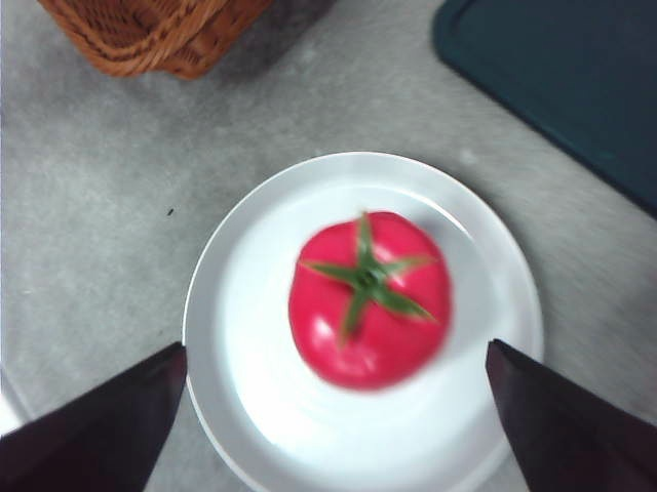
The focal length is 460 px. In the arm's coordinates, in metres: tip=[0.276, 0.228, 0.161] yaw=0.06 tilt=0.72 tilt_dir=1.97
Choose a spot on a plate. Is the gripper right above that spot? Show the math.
Plate: at (247, 309)
Where the gripper would land: (390, 368)
Error right in the image ≈ -0.089 m
Error up in the image ≈ 0.035 m
Image right, in the arm's axes = (cos(yaw), sin(yaw)) = (cos(0.06), sin(0.06)) = (0.998, 0.060)
Image up, in the arm's axes = (-sin(yaw), cos(yaw)) = (-0.060, 0.998)
Move = error right × image right + error up × image up = -0.089 × (0.998, 0.060) + 0.035 × (-0.060, 0.998) = (-0.091, 0.030) m
Goal = tip + move = (0.276, 0.228) + (-0.091, 0.030) = (0.185, 0.258) m
Distance to move = √((-0.091)² + 0.030²) = 0.096 m
Lined up (within 0.02 m)? 0.096 ≥ 0.02, so no
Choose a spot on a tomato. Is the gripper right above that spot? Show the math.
Tomato: at (370, 299)
Where the gripper would land: (390, 368)
Error right in the image ≈ -0.005 m
Error up in the image ≈ 0.027 m
Image right, in the arm's axes = (cos(yaw), sin(yaw)) = (cos(0.06), sin(0.06)) = (0.998, 0.060)
Image up, in the arm's axes = (-sin(yaw), cos(yaw)) = (-0.060, 0.998)
Move = error right × image right + error up × image up = -0.005 × (0.998, 0.060) + 0.027 × (-0.060, 0.998) = (-0.007, 0.027) m
Goal = tip + move = (0.276, 0.228) + (-0.007, 0.027) = (0.269, 0.255) m
Distance to move = √((-0.007)² + 0.027²) = 0.028 m
Lined up (within 0.02 m)? 0.028 ≥ 0.02, so no
